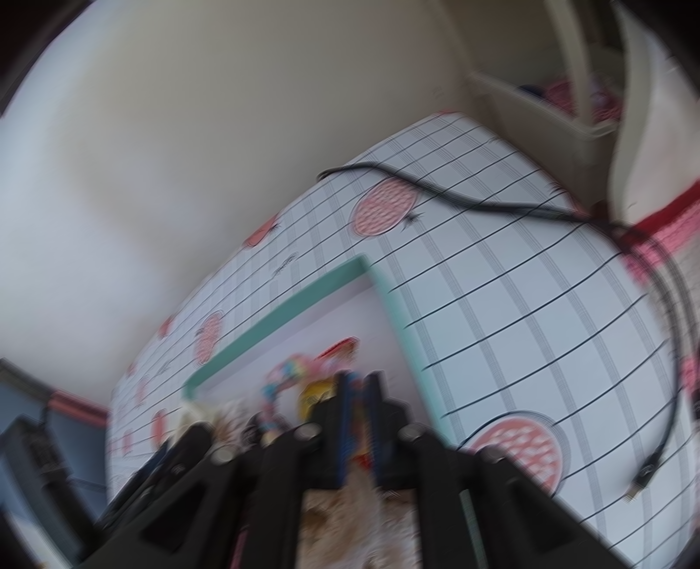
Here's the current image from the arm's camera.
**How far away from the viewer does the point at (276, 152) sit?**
32.0cm

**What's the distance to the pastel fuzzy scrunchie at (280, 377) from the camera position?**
14.1cm

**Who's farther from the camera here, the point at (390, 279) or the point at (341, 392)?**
the point at (390, 279)

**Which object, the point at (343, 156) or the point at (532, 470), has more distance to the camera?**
the point at (343, 156)

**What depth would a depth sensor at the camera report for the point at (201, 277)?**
46.7cm

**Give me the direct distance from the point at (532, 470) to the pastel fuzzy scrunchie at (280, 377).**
14.2cm

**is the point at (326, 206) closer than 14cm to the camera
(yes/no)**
no

